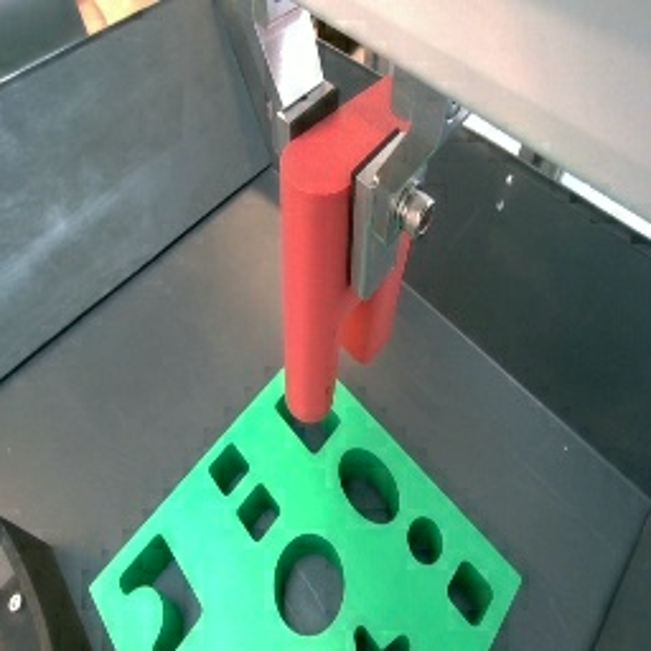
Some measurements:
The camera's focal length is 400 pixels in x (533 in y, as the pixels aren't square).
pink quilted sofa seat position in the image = not found
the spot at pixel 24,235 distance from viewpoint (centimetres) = 43.0
